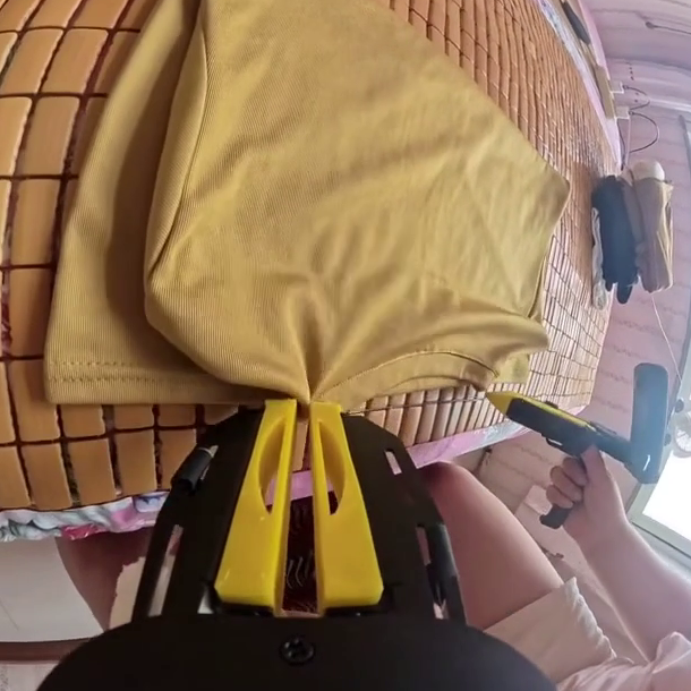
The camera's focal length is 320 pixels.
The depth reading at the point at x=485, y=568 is 28 centimetres.
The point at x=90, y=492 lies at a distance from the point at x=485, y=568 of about 37 centimetres.
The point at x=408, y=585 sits 5 centimetres from the camera.
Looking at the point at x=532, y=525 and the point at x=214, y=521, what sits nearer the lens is the point at x=214, y=521.
